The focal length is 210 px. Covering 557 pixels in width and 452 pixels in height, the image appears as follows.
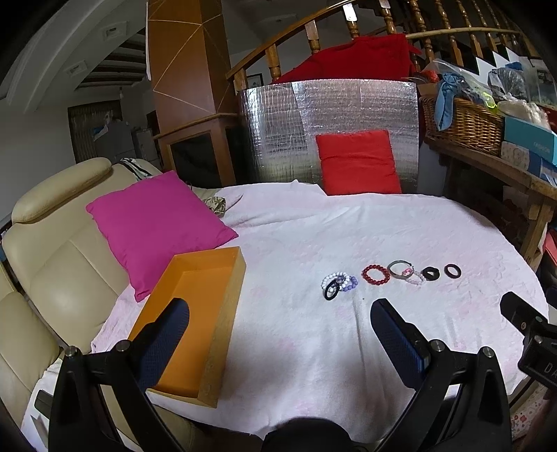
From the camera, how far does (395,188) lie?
0.939 m

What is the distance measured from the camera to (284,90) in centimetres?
96.9

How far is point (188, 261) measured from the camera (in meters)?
0.554

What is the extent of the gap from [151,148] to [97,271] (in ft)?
15.770

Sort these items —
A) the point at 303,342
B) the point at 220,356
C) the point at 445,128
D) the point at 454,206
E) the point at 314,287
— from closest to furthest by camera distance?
the point at 220,356 < the point at 303,342 < the point at 314,287 < the point at 445,128 < the point at 454,206

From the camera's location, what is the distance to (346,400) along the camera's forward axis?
0.788 feet

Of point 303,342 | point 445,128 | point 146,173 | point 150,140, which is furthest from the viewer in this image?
point 150,140

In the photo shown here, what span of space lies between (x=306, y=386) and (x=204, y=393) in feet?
0.513

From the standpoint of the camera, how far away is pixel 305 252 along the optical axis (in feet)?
1.895

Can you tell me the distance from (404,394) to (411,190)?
122.4 cm

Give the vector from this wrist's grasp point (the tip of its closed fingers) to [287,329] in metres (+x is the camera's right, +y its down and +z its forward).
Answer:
(0.018, 0.133, 0.243)

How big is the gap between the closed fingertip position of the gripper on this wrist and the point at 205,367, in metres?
0.233

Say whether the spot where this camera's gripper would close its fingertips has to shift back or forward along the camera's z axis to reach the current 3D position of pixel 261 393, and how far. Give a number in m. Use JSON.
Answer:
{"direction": "forward", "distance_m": 0.143}

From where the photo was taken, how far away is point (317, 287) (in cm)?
45.5

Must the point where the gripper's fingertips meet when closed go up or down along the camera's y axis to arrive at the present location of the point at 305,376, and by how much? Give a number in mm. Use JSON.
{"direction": "down", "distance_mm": 184}

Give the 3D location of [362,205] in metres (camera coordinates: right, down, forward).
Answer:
(0.327, -0.129, 0.781)

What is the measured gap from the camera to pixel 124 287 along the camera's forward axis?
0.523 m

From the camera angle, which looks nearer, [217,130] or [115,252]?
[115,252]

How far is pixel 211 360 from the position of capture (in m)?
0.287

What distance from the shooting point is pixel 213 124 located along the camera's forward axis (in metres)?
0.929

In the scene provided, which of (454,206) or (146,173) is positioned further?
(146,173)

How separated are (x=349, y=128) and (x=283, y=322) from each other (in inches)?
42.22

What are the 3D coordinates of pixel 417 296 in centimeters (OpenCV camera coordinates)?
(29.0, 12.0, 36.5)

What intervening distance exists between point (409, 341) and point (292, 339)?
319mm

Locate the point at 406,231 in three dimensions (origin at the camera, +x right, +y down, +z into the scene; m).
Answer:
(0.392, -0.022, 0.571)

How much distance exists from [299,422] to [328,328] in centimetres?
18.0

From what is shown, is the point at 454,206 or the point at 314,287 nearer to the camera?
the point at 314,287
